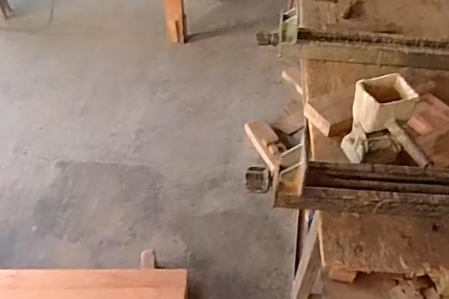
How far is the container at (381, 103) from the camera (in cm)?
94.4
